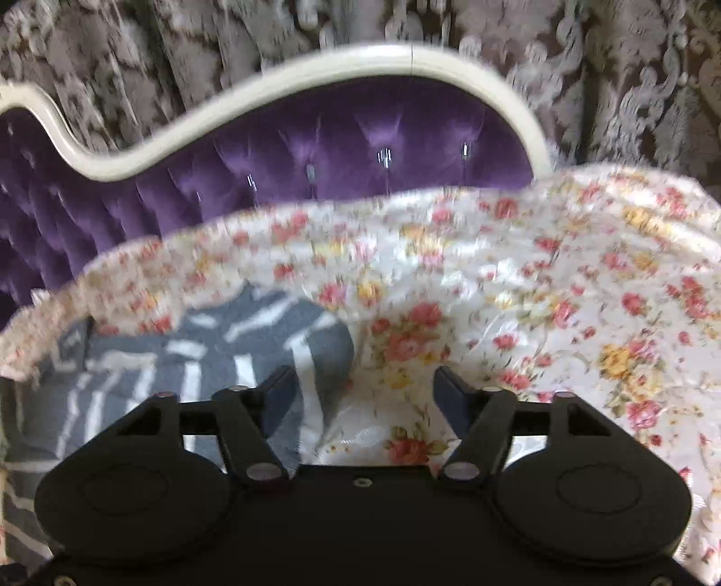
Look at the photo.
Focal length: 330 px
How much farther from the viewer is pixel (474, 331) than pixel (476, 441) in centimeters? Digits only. 14.2
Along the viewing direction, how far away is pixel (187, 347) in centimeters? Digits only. 23.5
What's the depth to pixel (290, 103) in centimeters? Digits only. 36.4
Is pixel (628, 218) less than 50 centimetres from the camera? yes
